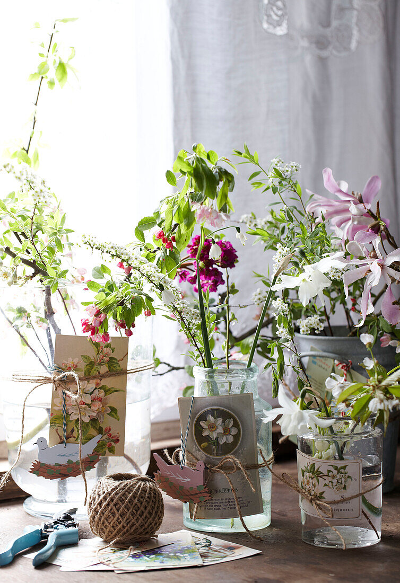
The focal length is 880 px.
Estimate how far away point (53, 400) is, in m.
0.908
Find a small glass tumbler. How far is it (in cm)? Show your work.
Position in the image: (341, 485)
Edges: (340, 417), (341, 548)
Size in the image = sqrt((341 - 340)**2 + (548 - 417)**2) = 131 px
True size ~ 12.5 cm
Depth = focal length * true size / size in the image = 880 * 12.5 / 131 = 84.0 cm
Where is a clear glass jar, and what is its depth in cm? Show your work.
Position in the image: (264, 438)
Edges: (233, 360), (239, 531)
Size in the image = sqrt((239 - 233)**2 + (531 - 360)**2) = 171 px
True size ~ 17.3 cm
Depth = focal length * true size / size in the image = 880 * 17.3 / 171 = 89.0 cm
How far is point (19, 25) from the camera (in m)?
1.078
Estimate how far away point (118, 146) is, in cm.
114.5
